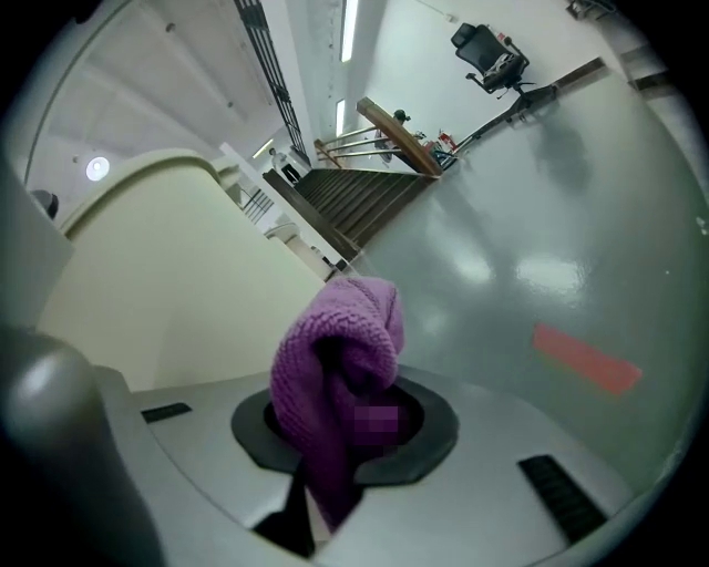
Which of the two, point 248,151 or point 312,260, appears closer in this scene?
point 312,260

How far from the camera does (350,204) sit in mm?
2313

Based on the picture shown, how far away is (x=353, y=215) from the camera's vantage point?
211.9 cm

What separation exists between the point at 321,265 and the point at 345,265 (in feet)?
1.93

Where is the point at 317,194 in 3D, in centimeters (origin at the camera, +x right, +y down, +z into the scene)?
(-75.4, -183.6, 332.9)

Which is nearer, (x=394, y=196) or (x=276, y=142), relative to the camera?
(x=394, y=196)

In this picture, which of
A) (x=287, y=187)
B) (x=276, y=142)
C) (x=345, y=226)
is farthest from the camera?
(x=276, y=142)

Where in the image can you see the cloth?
(334, 354)

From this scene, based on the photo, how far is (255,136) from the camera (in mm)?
4285

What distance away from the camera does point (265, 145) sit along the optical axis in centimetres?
457.3

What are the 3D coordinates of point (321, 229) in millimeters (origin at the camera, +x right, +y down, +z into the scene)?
(-303, -494, 1601)

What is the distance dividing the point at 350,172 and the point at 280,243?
7.702 feet

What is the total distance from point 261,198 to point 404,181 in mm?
5233

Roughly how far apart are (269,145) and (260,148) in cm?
46.9

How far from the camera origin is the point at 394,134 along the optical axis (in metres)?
1.46

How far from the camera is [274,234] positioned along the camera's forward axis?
4.759ft

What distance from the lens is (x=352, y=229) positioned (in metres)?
1.98

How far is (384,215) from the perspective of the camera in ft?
5.82
